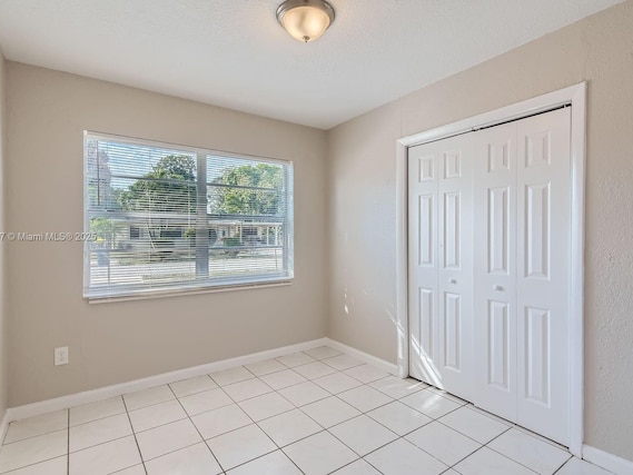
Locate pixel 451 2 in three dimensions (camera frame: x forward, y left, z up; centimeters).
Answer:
(179, -71, 123)

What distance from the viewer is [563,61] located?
2.03 meters

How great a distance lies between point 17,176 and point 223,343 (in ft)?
6.78

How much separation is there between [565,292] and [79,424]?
3.23 m

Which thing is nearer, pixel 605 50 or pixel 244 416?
pixel 605 50

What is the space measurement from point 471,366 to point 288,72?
102 inches

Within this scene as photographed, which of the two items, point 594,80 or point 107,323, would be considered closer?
point 594,80

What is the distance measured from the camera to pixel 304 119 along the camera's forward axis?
11.8 feet

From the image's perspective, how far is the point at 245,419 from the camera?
234 cm

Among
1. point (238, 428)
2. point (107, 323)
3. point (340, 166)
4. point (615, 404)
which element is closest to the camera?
point (615, 404)

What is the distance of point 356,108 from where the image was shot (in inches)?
129

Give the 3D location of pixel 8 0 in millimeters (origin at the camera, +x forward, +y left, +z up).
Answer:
(1753, 1615, 1243)

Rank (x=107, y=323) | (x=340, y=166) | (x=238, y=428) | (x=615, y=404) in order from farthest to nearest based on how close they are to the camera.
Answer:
(x=340, y=166) → (x=107, y=323) → (x=238, y=428) → (x=615, y=404)

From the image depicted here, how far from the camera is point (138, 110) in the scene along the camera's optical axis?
2.78m

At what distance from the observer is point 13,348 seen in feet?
7.61

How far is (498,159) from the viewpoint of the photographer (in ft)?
7.78

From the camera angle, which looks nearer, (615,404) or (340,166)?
(615,404)

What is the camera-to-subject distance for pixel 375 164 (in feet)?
10.8

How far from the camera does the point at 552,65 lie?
2.08m

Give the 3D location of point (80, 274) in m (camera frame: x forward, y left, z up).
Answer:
(2.54, 1.79, -0.28)

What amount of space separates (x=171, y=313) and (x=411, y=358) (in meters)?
2.15

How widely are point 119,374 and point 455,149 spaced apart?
10.5ft

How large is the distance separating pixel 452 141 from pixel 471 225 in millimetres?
673
